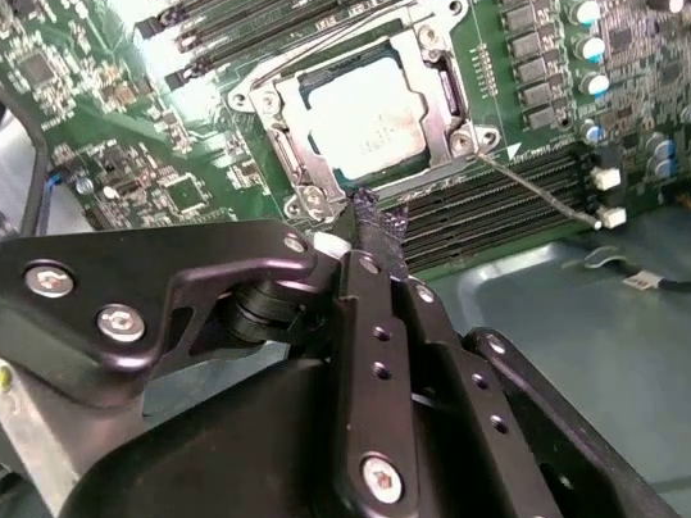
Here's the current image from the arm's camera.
By my estimate, the spot at [314, 322] is 0.114 metres from the camera.
Comparing the spot at [292, 417] with the spot at [28, 116], the object at greater depth is the spot at [28, 116].
The distance of the spot at [28, 116] from the spot at [314, 322] is about 0.180 metres.
Relative to the camera, the spot at [121, 478] sits at a depth of 0.055 metres.
